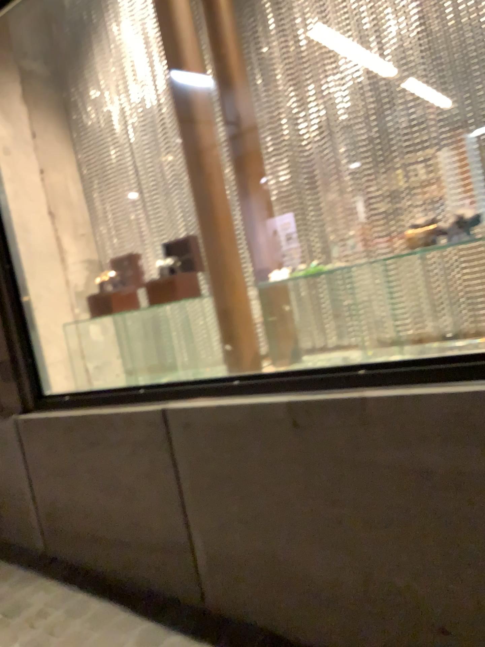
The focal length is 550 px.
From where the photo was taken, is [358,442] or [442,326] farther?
[442,326]

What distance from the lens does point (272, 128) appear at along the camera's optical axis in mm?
2047

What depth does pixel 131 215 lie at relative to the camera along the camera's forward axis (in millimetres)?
2486

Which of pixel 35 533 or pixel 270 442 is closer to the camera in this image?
pixel 270 442

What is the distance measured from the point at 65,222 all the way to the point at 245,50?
1.10 m

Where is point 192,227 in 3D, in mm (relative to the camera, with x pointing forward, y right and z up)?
(2324, -210, 379)

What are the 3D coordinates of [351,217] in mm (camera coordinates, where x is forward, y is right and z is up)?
(1963, 396, 357)

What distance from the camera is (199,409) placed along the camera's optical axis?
1.66 m

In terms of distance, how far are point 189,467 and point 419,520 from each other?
28.3 inches

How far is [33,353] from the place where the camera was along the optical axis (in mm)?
2223

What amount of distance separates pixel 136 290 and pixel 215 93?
0.90 meters

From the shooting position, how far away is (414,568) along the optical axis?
1359 millimetres

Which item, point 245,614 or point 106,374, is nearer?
point 245,614

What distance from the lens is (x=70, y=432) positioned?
79.6 inches

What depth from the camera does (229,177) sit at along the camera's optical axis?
1.76m

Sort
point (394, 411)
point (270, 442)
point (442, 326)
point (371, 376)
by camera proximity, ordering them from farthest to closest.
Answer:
point (442, 326) > point (270, 442) > point (371, 376) > point (394, 411)

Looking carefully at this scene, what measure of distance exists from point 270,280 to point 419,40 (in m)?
0.90

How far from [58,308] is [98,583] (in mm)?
1113

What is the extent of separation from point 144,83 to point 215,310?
3.92 feet

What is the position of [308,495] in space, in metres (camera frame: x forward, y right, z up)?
(1.50, 0.18, -0.49)

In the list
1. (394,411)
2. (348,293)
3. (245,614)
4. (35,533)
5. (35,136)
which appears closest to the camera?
(394,411)

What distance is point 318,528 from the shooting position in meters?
1.50

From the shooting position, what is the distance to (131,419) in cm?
184
